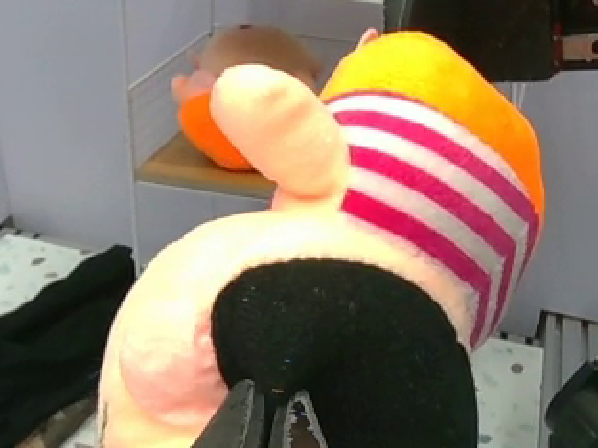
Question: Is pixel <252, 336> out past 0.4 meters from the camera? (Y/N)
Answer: N

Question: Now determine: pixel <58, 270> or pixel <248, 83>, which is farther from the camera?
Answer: pixel <58, 270>

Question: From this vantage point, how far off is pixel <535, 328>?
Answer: 0.895 meters

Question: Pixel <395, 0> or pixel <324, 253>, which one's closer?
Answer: pixel <324, 253>

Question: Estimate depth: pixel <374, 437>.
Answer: 0.156 meters

